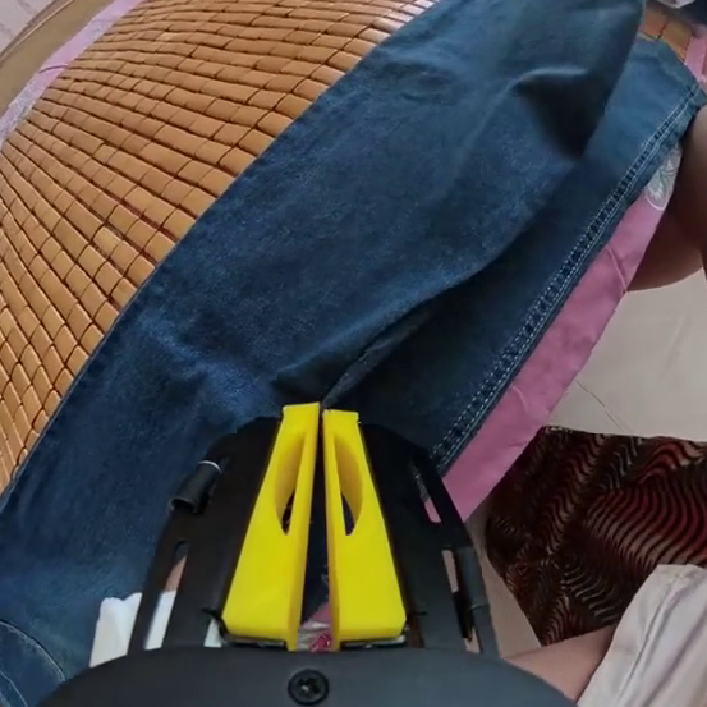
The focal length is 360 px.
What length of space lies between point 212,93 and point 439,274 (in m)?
0.29

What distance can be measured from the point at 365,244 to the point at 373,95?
0.14 m

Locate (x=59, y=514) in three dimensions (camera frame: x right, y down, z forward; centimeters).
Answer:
(-23.9, 12.3, 21.0)

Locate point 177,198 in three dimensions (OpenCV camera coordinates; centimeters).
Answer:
(-14.1, -13.2, 26.4)

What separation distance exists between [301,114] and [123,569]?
0.38 meters

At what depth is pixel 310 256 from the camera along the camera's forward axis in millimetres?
227

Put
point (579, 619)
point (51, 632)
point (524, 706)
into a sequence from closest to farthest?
point (524, 706), point (51, 632), point (579, 619)

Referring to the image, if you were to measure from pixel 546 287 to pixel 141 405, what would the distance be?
276mm

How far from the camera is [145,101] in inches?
12.18

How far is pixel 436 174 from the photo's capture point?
0.22m

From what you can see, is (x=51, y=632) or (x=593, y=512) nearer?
(x=51, y=632)

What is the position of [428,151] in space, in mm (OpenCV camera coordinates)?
(53, -139, 228)

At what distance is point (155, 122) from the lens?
29.8cm

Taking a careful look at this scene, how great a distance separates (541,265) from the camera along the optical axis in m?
0.21

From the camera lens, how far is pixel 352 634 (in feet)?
0.18

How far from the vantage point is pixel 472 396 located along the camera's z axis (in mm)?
194

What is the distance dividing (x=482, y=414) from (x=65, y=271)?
1.210 feet

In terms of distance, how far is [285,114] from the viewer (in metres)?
0.27

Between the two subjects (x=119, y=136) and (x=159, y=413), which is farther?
(x=119, y=136)

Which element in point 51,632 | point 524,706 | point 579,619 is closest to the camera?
point 524,706

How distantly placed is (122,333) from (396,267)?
202 millimetres

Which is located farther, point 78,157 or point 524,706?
point 78,157

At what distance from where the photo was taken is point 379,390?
0.665ft
